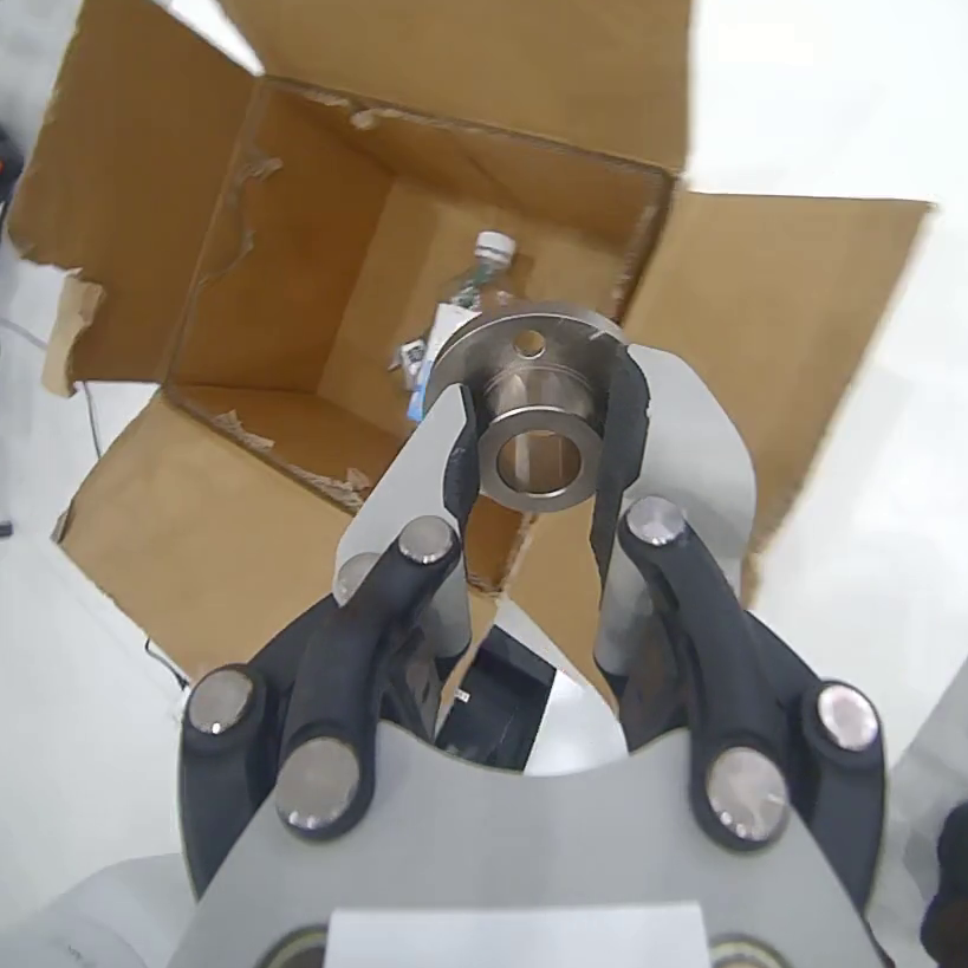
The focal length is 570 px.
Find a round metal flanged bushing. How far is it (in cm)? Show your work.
Location: (533, 366)
Edges: (498, 501), (536, 304)
Size in pixels = sqrt((536 - 498)^2 + (501 - 304)^2) = 201 px
True size: about 4.7 cm
Distance from the camera = focal length * true size / size in pixels = 570 * 4.7 / 201 = 13.3 cm
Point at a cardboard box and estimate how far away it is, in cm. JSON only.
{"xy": [475, 50], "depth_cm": 25.3}
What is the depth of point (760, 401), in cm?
22.4
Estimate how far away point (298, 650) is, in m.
0.079
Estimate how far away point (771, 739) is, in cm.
6.1
